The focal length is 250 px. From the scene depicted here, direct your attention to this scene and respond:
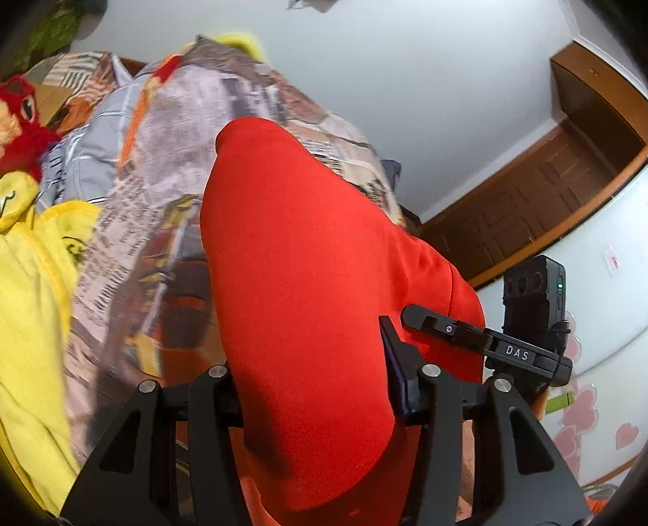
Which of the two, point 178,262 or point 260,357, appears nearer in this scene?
point 260,357

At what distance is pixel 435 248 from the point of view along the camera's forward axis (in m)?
2.136

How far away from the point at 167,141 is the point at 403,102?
4.675 feet

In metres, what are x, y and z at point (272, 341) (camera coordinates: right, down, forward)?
(-0.017, 0.026, 0.077)

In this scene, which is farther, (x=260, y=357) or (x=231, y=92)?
(x=231, y=92)

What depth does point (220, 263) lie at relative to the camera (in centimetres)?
8.7

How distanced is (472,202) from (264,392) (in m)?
2.357

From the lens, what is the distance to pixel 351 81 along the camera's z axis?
109.5 cm

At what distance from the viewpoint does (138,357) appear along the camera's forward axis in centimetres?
17.4

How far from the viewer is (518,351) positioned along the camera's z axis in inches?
5.52

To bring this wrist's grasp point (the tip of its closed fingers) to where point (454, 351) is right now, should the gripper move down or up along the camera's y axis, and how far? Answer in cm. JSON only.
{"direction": "down", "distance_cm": 4.1}

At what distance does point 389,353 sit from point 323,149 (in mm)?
536

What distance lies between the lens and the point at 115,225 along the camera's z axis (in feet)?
0.745

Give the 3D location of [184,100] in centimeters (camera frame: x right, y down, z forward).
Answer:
(-21.4, -24.6, 27.8)

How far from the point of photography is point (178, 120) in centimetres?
28.2

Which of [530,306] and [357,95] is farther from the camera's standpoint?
[357,95]

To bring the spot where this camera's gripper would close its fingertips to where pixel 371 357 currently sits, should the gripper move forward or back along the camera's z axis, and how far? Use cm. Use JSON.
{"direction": "back", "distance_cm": 4.6}

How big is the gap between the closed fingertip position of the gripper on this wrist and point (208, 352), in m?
0.177

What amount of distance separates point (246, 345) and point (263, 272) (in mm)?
26

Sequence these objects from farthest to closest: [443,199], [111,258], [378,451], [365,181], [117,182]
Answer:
[443,199] → [365,181] → [117,182] → [111,258] → [378,451]

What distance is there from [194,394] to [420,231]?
8.181 feet

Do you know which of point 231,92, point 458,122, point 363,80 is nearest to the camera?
point 231,92

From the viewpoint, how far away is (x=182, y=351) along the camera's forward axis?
215mm

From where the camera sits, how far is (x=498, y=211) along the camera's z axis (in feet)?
5.522

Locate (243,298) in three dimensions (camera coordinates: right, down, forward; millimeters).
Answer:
(-28, 13, 82)

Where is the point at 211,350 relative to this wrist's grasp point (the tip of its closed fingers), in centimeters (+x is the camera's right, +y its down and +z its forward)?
(-12.3, 6.4, 11.0)

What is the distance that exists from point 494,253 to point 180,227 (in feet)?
6.749
